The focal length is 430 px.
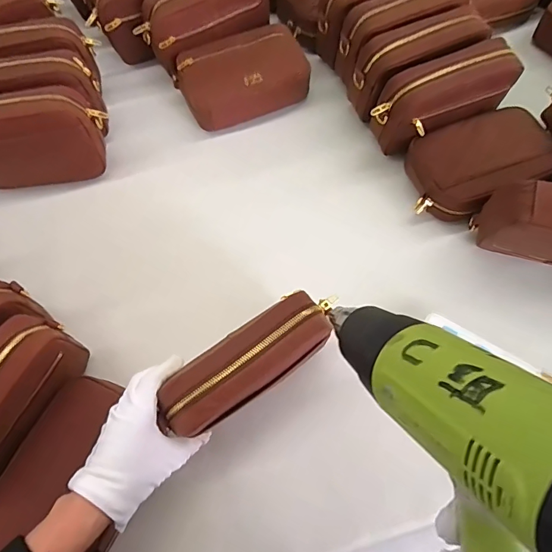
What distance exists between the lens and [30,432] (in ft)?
1.506

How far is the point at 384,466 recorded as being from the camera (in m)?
0.474

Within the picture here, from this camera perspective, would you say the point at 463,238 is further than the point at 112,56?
No

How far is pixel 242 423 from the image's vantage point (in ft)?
1.702

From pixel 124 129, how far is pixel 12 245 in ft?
0.782

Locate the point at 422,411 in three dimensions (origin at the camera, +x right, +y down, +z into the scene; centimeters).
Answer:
(8.2, 7.6, 24.0)

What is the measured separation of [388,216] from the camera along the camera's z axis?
1.958ft

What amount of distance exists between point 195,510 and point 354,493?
0.180 meters

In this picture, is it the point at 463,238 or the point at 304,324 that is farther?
the point at 463,238

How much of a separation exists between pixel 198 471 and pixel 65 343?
0.211 meters

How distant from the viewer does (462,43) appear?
55.8cm

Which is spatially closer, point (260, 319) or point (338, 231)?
point (260, 319)

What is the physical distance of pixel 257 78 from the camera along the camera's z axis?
2.040ft

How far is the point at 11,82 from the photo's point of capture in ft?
1.823

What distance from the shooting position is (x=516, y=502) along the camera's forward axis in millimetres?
177

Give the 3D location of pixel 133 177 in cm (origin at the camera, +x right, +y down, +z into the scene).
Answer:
(-21.5, -14.8, 64.4)

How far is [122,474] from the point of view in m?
0.379

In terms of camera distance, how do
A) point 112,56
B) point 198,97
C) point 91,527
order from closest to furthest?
1. point 91,527
2. point 198,97
3. point 112,56

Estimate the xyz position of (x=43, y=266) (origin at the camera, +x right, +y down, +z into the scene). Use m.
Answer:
(-0.325, -0.014, 0.597)

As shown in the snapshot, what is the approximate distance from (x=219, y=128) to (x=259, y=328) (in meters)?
0.364

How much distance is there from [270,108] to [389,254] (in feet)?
0.960

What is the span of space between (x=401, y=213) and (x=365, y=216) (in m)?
0.050

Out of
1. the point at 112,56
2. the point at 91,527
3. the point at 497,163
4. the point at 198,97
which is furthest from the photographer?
the point at 112,56
